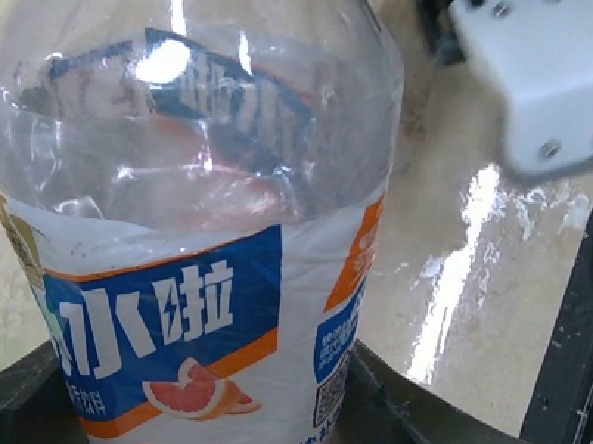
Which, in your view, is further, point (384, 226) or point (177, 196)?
point (384, 226)

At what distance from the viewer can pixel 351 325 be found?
99 mm

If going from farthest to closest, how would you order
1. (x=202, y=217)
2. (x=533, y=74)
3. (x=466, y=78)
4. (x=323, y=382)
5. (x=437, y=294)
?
(x=466, y=78)
(x=437, y=294)
(x=533, y=74)
(x=323, y=382)
(x=202, y=217)

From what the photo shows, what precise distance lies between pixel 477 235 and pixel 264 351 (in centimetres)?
27.2

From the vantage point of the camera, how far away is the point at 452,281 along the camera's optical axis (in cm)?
33.4

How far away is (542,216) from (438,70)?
4.10 inches

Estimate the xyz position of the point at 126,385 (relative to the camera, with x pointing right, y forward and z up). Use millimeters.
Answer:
(-28, 92, -27)

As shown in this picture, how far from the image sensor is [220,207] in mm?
77

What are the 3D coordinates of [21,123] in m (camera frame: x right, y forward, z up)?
(-0.042, 0.085, 0.015)

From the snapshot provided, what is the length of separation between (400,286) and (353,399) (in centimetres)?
23.5

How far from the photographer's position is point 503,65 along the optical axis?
0.203 metres

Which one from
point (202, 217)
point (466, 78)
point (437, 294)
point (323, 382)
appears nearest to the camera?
point (202, 217)

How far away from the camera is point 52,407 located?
10.0 centimetres

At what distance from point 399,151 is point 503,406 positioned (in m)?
0.154

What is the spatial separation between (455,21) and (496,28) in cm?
1.6

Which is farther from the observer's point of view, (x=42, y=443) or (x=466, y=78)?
(x=466, y=78)

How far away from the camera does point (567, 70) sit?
198 millimetres

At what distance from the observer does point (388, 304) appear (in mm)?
331

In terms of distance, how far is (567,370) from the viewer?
0.326 m

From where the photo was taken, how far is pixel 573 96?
0.197 meters

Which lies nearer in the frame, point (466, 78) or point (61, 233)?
point (61, 233)

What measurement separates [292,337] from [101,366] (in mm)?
31

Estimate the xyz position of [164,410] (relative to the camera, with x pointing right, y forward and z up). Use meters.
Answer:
(-0.023, 0.096, -0.032)
